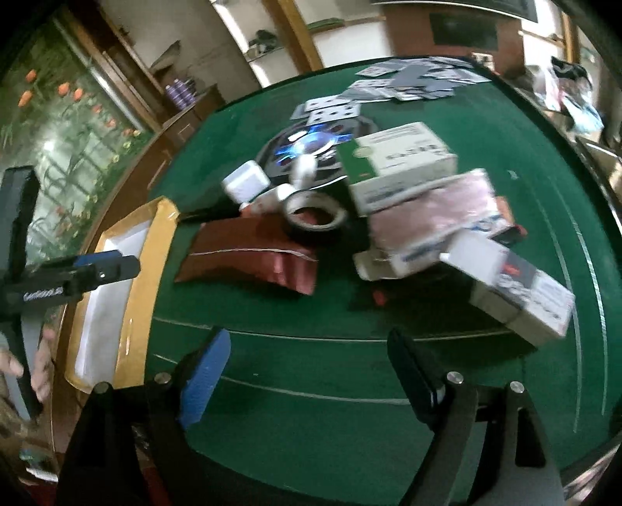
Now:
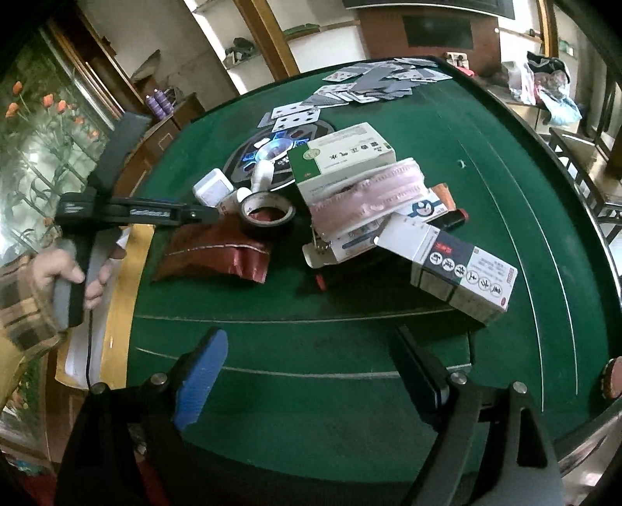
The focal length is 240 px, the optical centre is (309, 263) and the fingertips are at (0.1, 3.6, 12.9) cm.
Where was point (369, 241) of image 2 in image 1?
[432, 256]
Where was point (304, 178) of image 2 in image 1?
[360, 179]
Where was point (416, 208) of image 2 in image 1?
[479, 222]
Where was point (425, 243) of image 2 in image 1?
[495, 264]
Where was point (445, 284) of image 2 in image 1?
[510, 308]
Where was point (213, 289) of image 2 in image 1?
[249, 297]
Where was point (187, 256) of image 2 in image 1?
[217, 258]
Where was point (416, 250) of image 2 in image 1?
[487, 270]
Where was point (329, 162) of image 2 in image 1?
[386, 162]
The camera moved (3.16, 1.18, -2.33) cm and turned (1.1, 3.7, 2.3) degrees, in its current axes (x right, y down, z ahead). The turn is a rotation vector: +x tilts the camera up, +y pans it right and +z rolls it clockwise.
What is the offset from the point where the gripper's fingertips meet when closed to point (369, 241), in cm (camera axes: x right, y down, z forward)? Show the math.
Same point in image 1: (432, 256)
Lens distortion: too large to triangulate
Estimated depth ≈ 19.1 cm
Right of the camera = (x - centre x) * depth / focal length = (369 - 309) * 19.1 / 240 = 4.8 cm
Down from the camera = (y - centre y) * depth / focal length = (241 - 263) * 19.1 / 240 = -1.8 cm
From the fingertips = (right, down, depth) - fingertips = (4.8, -1.8, 19.1) - (0.1, 3.6, 12.9) = (4.7, -5.4, 6.2) cm
Between the fingers? no
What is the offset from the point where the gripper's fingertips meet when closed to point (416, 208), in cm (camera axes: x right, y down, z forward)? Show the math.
Same point in image 1: (479, 222)
Lens distortion: too large to triangulate
Estimated depth ≈ 19.1 cm
Right of the camera ≈ 9.4 cm
Down from the camera ≈ -4.8 cm
From the fingertips = (right, down, depth) - fingertips = (9.4, -4.8, 19.1) - (0.1, 3.6, 12.9) = (9.3, -8.4, 6.2) cm
Between the fingers? no
